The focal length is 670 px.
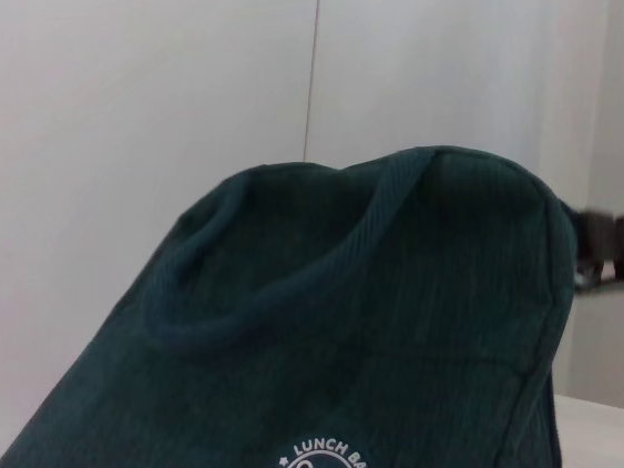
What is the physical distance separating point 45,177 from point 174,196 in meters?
0.117

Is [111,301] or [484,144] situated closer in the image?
[111,301]

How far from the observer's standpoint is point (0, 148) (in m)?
0.440

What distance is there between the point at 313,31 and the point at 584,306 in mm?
1181

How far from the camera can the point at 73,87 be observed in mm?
478

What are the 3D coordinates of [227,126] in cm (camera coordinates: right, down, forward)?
(-7.5, -9.6, 60.4)

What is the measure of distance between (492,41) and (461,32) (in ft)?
0.378

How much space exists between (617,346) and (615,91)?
591 mm

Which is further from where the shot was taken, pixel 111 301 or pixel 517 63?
pixel 517 63

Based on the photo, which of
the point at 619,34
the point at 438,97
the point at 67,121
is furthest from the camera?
the point at 619,34

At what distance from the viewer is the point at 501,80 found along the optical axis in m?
1.103

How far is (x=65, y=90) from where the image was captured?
47.4 cm

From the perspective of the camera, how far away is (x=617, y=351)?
1.568m

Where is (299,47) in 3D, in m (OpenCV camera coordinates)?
(-0.012, -0.187, 0.675)

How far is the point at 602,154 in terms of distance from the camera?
1.605m

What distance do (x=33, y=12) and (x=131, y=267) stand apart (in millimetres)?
197

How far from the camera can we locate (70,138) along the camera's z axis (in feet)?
1.573

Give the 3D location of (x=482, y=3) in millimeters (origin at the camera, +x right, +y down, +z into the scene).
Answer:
(254, -343, 1015)

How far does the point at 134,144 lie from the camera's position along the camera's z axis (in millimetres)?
523

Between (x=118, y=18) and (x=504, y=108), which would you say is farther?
(x=504, y=108)

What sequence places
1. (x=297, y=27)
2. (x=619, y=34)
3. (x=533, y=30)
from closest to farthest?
(x=297, y=27)
(x=533, y=30)
(x=619, y=34)

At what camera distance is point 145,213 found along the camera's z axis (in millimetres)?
539

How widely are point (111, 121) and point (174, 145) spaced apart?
6.4cm
